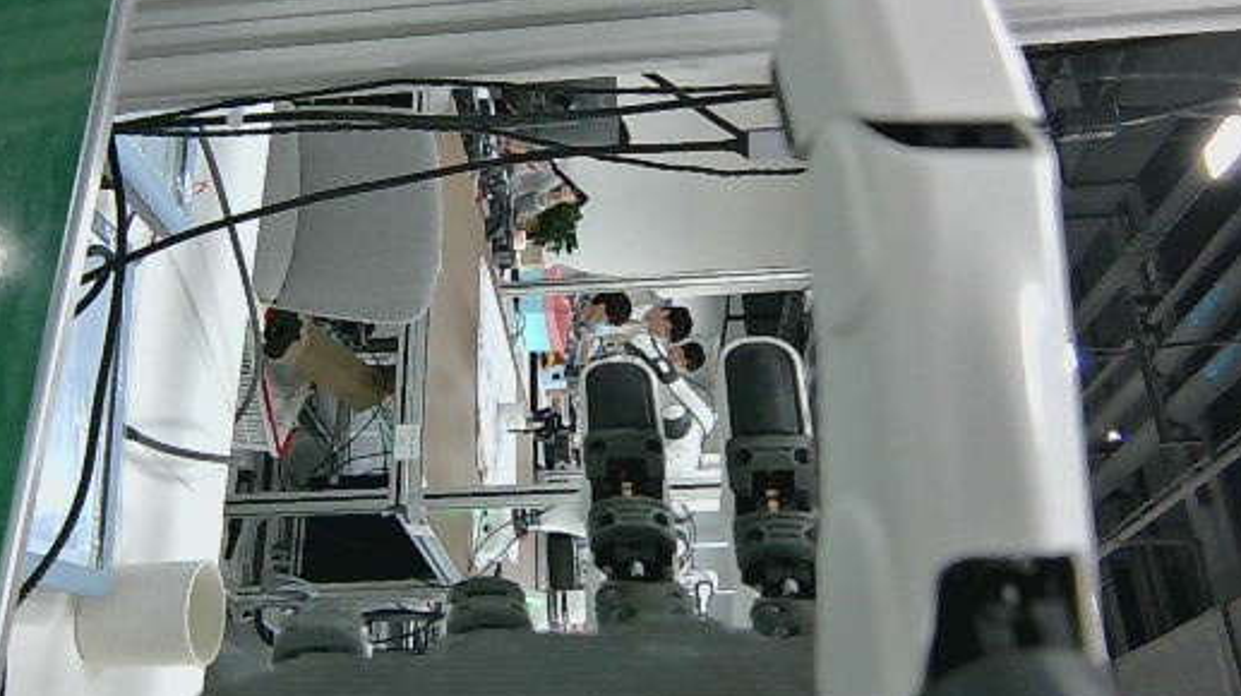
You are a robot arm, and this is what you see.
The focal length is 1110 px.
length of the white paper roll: 12.2 cm.
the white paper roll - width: 7.8 cm.
